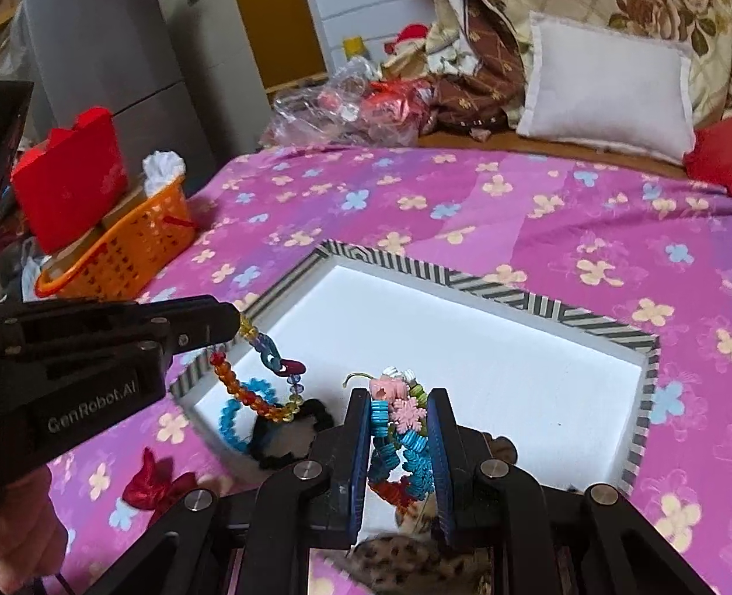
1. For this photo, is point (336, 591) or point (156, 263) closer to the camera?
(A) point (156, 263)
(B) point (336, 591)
(B) point (336, 591)
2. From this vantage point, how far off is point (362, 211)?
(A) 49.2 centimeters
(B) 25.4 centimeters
(A) 49.2 centimeters
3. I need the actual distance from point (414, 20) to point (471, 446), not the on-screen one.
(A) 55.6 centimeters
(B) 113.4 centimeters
(B) 113.4 centimeters
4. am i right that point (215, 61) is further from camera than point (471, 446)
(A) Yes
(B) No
(A) Yes
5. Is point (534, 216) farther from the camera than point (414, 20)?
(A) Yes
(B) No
(B) No
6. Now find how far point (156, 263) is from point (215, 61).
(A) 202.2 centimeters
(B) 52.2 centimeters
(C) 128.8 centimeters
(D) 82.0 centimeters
(C) 128.8 centimeters
